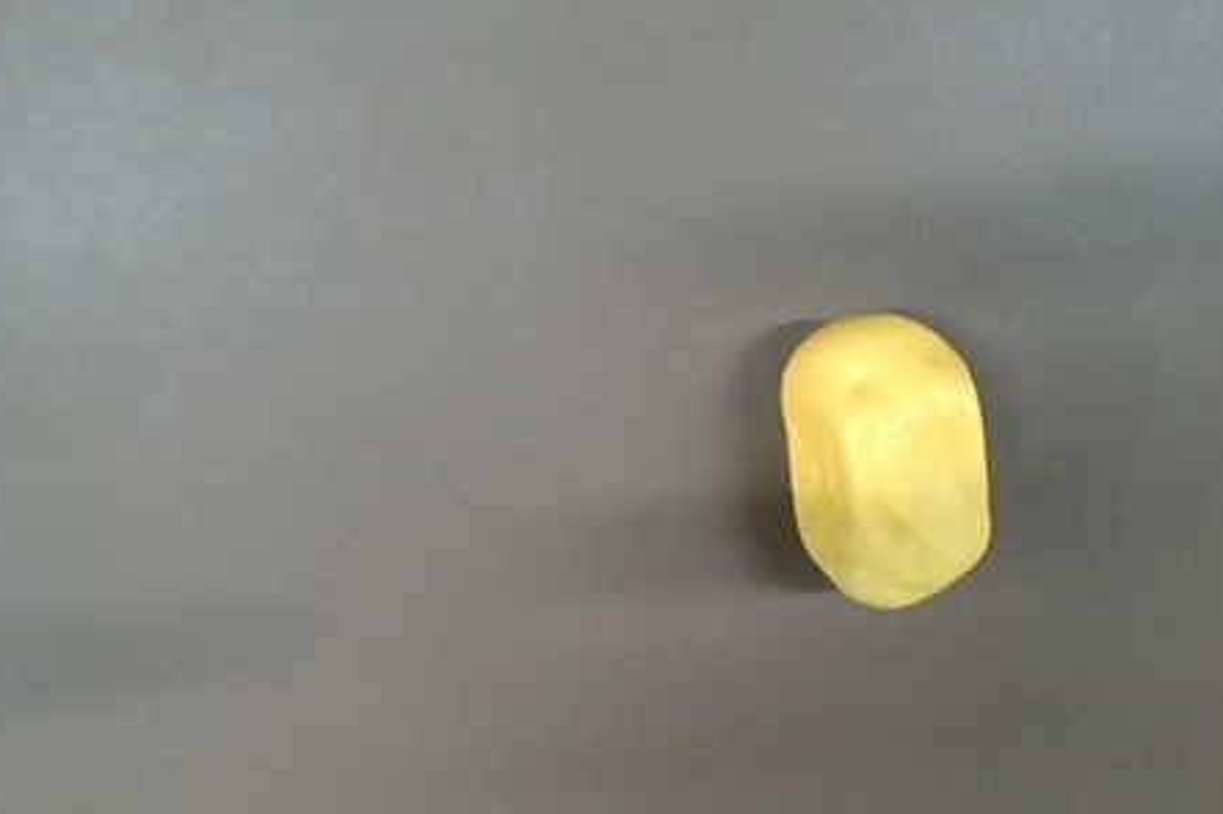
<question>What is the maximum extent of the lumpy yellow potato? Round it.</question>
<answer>Approximately 8 cm.</answer>
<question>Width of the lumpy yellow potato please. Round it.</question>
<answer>Just about 5 cm.</answer>
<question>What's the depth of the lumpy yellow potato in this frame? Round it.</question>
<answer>About 29 cm.</answer>
